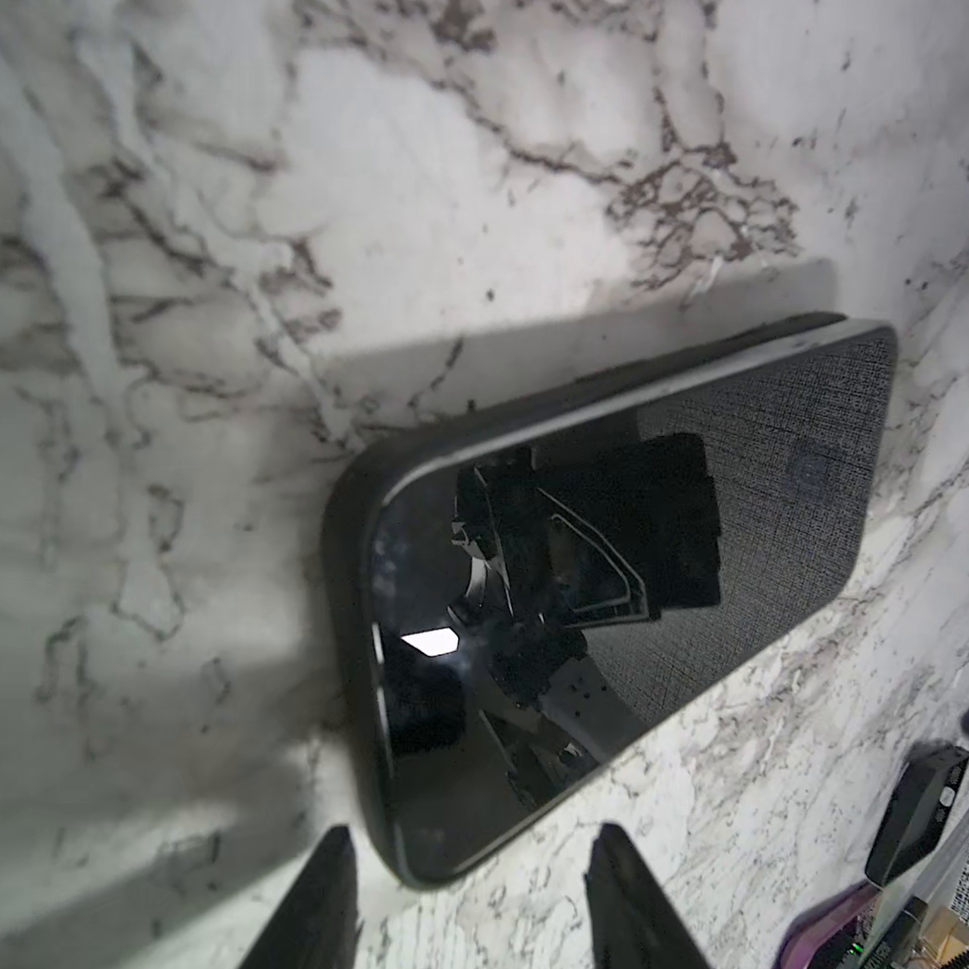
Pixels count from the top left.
If you want to line up with the case located at (339, 556), is it a left or a right move?
Answer: Left.
To aim the TCP right at the case located at (339, 556), is that up or down in the image?
Answer: The answer is up.
remaining end effector advance to the case located at (339, 556)? Roughly is fine.
Answer: 1 cm ahead.
